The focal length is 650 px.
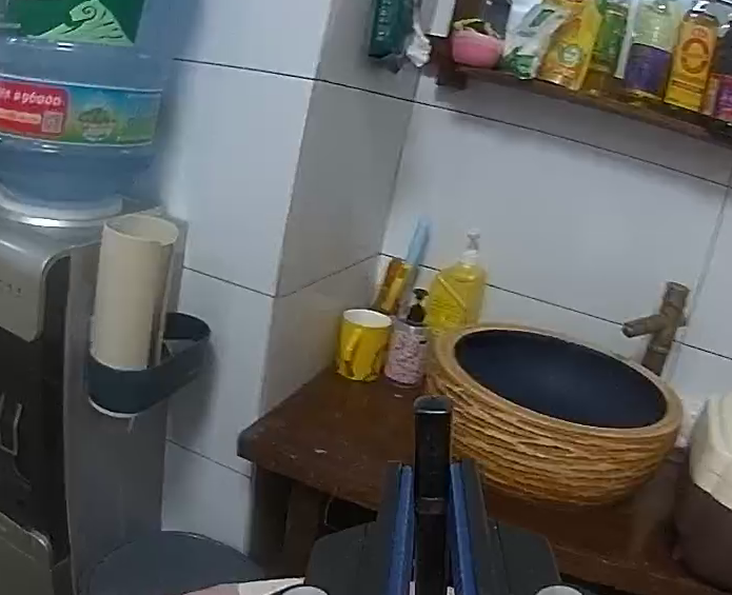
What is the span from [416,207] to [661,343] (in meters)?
0.51

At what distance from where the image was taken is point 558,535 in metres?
0.76

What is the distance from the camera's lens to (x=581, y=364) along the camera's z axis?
105.3cm

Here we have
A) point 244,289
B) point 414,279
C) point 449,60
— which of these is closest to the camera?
point 244,289

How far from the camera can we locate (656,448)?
0.77m

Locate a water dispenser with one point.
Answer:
(7,367)

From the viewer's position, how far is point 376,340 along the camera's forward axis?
1.10 m

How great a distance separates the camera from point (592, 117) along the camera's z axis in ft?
3.45

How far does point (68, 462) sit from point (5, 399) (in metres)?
0.12

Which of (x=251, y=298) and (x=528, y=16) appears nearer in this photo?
(x=251, y=298)

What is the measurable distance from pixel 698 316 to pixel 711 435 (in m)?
0.41

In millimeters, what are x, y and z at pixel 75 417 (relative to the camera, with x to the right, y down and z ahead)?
(-381, 152, 772)

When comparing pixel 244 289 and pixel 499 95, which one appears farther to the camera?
pixel 499 95

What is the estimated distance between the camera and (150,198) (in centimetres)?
92.5

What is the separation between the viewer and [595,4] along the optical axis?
93.3cm

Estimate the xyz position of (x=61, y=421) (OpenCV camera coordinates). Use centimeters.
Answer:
(-39.2, 15.4, 75.2)

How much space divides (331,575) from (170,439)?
3.275 ft

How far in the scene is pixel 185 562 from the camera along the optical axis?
0.95 metres

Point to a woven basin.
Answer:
[557, 413]
